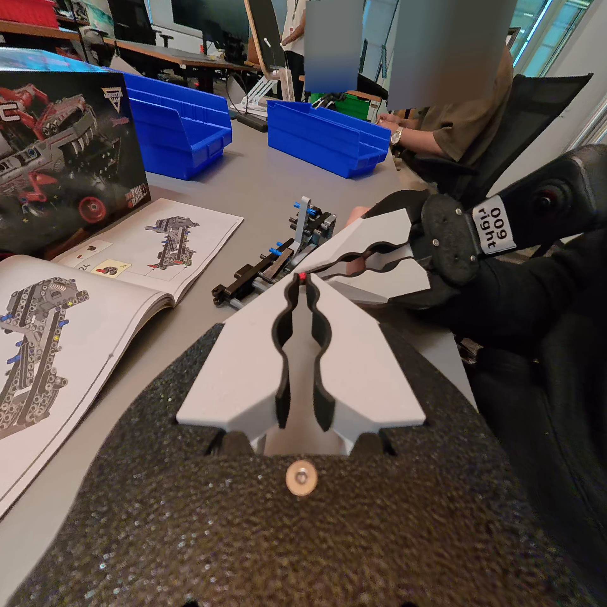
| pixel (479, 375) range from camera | 0.260 meters |
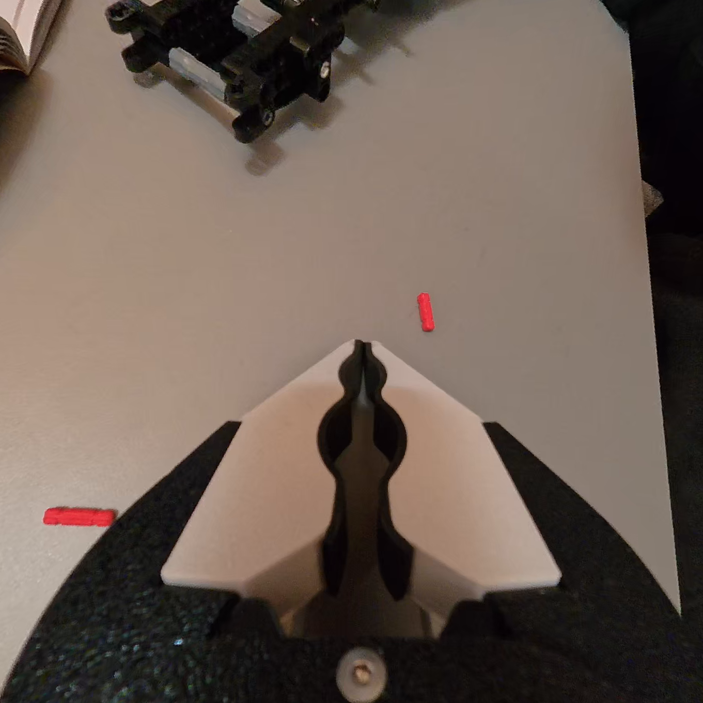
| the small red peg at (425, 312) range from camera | 0.168 meters |
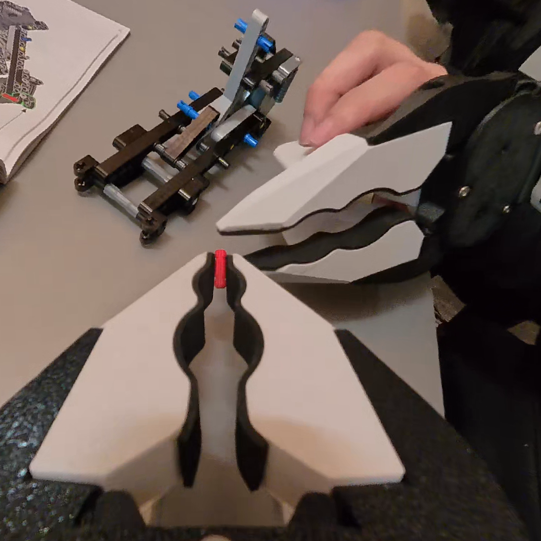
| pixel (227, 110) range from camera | 0.254 meters |
